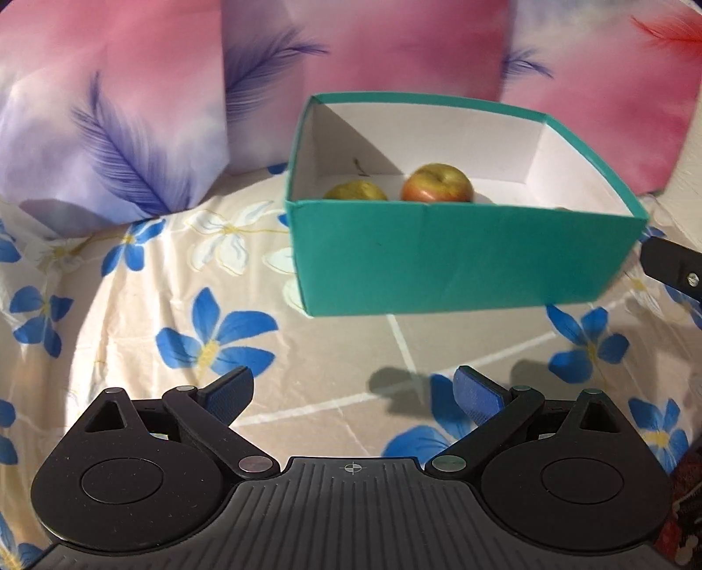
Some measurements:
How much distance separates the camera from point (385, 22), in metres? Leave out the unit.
0.298

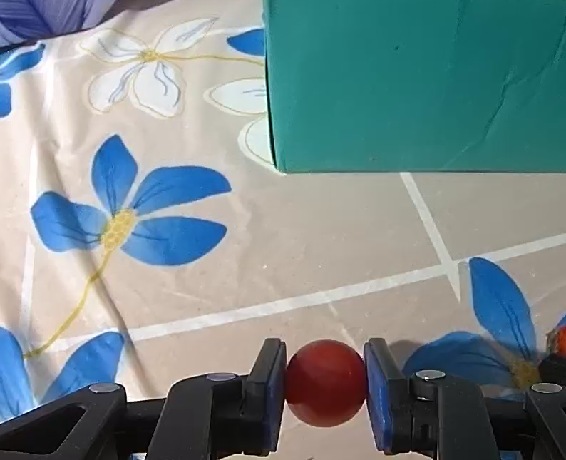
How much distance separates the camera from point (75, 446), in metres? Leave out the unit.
0.075

